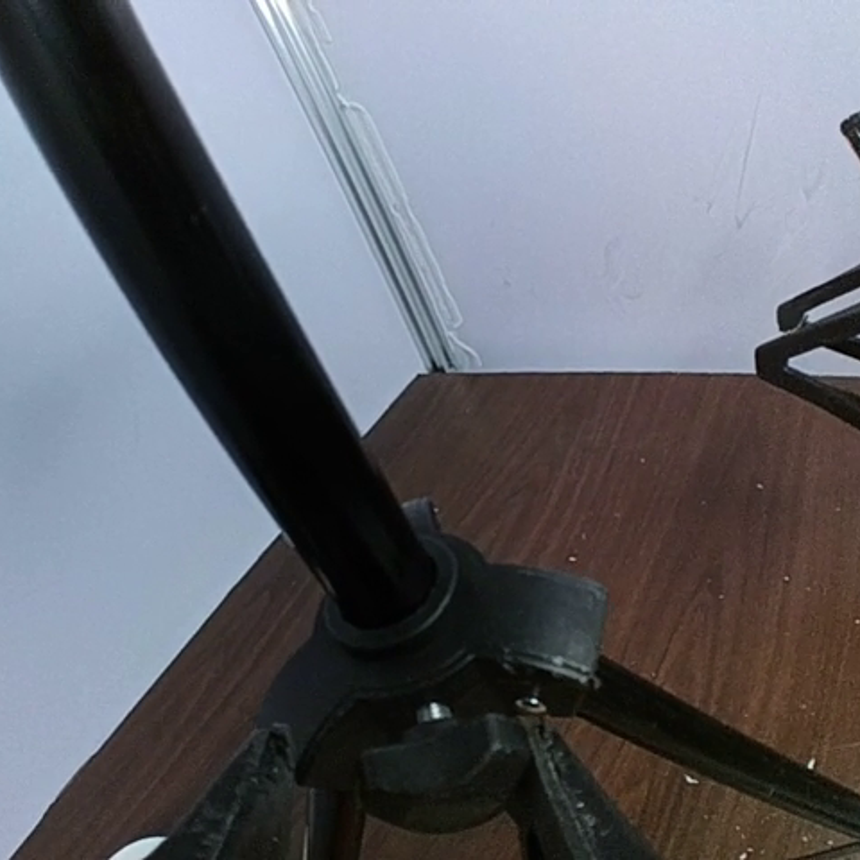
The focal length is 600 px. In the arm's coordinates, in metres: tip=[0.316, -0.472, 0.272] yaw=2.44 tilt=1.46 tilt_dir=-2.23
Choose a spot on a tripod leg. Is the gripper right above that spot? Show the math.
Tripod leg: at (335, 823)
Where the gripper would land: (404, 755)
Gap right in the picture ≈ -0.018 m
Gap up in the picture ≈ -0.007 m
Picture right, in the arm's axes = (cos(yaw), sin(yaw)) = (cos(2.44), sin(2.44)) = (-0.764, 0.645)
Picture up, in the arm's axes = (-sin(yaw), cos(yaw)) = (-0.645, -0.764)
Move = gap right × picture right + gap up × picture up = -0.018 × (-0.764, 0.645) + (-0.007) × (-0.645, -0.764) = (0.018, -0.006) m
Goal = tip + move = (0.316, -0.472) + (0.018, -0.006) = (0.334, -0.478) m
Distance to move = √(0.018² + (-0.006)²) = 0.019 m
Lined up (within 0.02 m)? 0.019 < 0.02, so yes
